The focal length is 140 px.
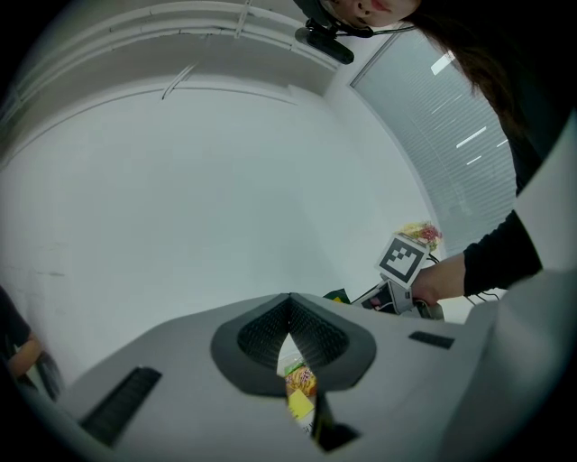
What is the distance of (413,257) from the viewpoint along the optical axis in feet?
0.51

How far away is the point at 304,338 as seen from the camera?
7.8 cm

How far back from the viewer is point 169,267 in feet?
0.99

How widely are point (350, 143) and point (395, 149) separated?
0.36 meters

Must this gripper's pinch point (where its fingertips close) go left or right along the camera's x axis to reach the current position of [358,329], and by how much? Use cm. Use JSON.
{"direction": "right", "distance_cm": 2.5}

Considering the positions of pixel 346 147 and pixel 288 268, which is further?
pixel 346 147

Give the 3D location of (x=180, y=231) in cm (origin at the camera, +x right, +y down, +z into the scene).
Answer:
(-31.5, 0.6, 33.9)

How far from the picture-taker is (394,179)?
26.61 inches

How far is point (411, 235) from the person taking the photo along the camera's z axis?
0.42m

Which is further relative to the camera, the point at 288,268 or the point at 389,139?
the point at 389,139

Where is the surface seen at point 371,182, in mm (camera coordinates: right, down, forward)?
(569, -320, 816)

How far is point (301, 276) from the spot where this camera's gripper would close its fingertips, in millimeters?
363

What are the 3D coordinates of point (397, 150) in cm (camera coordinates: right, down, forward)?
(65.9, -48.1, 62.5)

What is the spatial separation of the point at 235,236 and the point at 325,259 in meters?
0.34

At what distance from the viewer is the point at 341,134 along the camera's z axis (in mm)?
882

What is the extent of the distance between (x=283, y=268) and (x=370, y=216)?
0.60 metres

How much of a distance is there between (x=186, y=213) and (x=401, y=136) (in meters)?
1.16

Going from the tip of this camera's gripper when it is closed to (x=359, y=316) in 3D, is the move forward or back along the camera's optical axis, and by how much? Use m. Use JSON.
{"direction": "back", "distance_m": 0.047}

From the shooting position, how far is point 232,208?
423 mm

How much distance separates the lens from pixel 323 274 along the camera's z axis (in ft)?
1.61

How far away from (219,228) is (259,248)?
13.8cm

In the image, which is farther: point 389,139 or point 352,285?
point 389,139

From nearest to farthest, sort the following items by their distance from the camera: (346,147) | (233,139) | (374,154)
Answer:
(233,139) → (374,154) → (346,147)

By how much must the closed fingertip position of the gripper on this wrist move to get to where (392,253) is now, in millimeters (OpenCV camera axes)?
(154, -17, 70)

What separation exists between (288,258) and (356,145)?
3.243 feet

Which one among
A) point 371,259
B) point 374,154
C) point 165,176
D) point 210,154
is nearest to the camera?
point 165,176

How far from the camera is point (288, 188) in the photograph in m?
0.54
